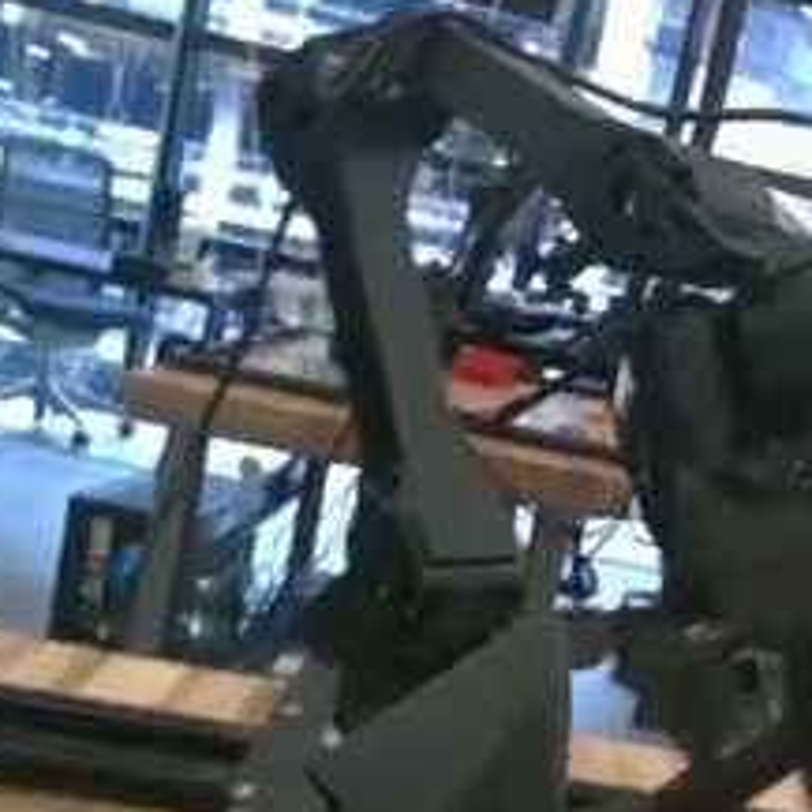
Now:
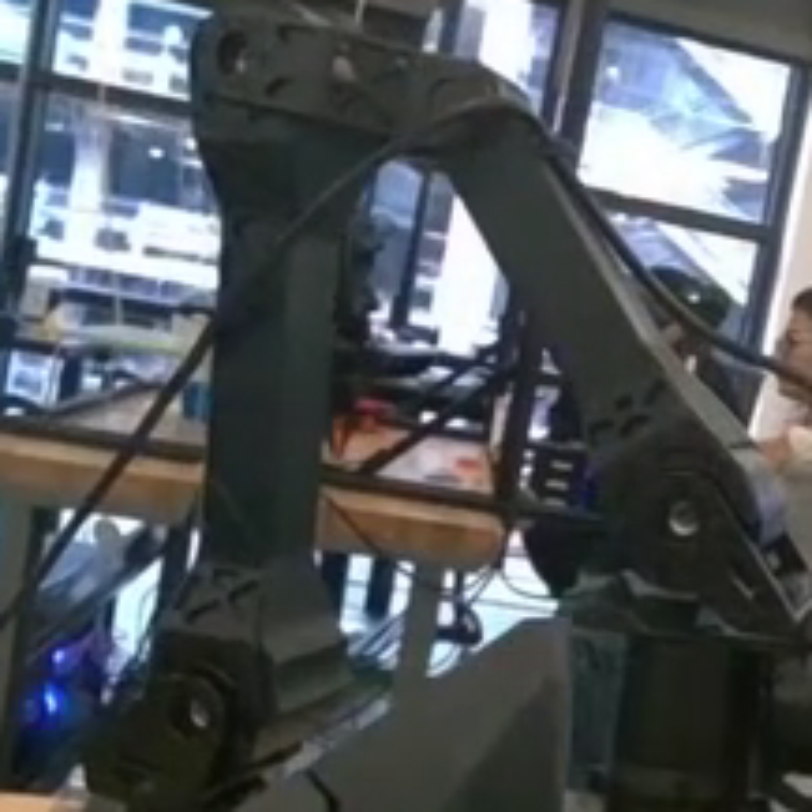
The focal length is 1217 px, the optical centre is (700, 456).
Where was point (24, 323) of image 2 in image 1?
[174, 270]
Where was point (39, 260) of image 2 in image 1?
[185, 211]
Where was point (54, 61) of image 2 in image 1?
[206, 21]
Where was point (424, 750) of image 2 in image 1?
on the gripper
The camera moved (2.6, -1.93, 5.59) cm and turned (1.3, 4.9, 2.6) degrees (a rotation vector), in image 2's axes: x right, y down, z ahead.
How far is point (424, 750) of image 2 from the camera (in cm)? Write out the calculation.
In image 1: it moves with the camera, so can't triangulate
Estimated depth ~ 7.7 cm
